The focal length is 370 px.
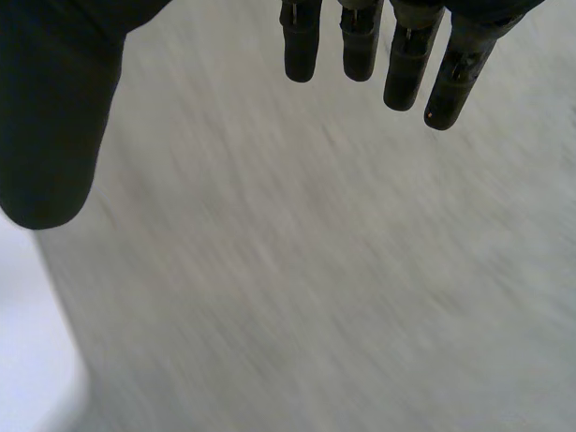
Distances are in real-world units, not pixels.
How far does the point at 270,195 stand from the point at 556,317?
513 millimetres

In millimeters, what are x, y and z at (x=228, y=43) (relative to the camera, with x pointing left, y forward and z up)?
(84, 515, 243)

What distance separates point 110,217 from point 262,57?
31.7 cm

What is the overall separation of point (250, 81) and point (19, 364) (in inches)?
17.94

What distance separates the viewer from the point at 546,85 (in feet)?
1.834

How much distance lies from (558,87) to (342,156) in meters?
0.353

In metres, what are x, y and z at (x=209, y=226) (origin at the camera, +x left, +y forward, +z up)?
(0.116, 0.543, -0.015)

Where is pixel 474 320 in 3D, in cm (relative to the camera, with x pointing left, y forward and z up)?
(-30.1, 59.5, -16.9)

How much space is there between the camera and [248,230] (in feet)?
1.799

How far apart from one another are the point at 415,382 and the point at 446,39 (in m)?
0.534

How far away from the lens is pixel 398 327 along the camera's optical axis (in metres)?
0.586

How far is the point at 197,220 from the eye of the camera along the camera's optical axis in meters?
0.540

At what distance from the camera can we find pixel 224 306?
1.834 feet

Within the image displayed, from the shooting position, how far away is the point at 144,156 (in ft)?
1.718

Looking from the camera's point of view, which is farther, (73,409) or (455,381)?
(455,381)

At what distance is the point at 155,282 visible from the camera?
0.546m

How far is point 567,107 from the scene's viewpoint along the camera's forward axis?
0.566m

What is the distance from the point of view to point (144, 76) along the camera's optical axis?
0.511 metres

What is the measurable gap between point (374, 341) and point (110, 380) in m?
0.410

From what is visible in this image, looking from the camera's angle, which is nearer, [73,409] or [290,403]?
[73,409]
